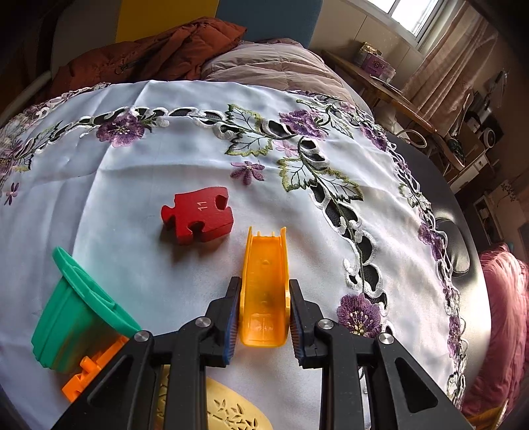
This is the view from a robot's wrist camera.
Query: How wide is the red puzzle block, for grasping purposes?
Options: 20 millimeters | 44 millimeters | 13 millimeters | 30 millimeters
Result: 44 millimeters
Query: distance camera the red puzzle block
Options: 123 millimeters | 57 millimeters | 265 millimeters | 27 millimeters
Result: 123 millimeters
